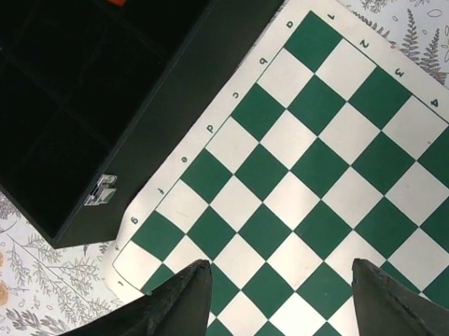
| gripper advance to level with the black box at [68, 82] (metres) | 0.23 |
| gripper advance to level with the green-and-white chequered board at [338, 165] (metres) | 0.17 |
